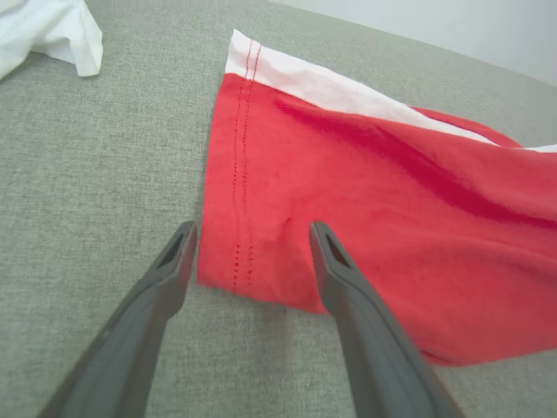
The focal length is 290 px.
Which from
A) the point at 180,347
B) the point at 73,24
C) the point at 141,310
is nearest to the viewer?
the point at 141,310

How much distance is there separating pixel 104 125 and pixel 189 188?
54 millimetres

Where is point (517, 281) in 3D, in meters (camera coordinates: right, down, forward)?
(0.120, 0.037, 0.153)

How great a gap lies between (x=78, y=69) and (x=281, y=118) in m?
0.111

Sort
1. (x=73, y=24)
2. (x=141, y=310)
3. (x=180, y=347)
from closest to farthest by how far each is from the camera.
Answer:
1. (x=141, y=310)
2. (x=180, y=347)
3. (x=73, y=24)

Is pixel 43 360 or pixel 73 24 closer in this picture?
pixel 43 360

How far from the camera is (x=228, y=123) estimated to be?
0.146 metres

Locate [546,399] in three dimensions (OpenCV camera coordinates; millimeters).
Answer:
(139, 98, 154)

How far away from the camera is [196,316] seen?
108mm

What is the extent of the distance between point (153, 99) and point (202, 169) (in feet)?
0.174

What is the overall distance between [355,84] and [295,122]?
0.041 m

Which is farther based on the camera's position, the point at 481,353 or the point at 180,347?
the point at 481,353

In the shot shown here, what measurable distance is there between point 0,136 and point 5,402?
0.107m

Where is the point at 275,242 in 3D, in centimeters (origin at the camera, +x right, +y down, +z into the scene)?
(-0.2, 1.4, 12.3)

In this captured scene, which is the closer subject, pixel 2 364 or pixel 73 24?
pixel 2 364

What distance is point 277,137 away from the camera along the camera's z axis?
0.500ft

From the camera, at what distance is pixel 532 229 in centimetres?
17.3

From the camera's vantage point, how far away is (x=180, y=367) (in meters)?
0.099

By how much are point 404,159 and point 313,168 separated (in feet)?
0.180

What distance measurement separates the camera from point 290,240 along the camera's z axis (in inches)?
4.99

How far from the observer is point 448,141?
164 millimetres

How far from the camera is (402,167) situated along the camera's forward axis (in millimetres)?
168

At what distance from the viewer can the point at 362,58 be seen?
0.841 ft
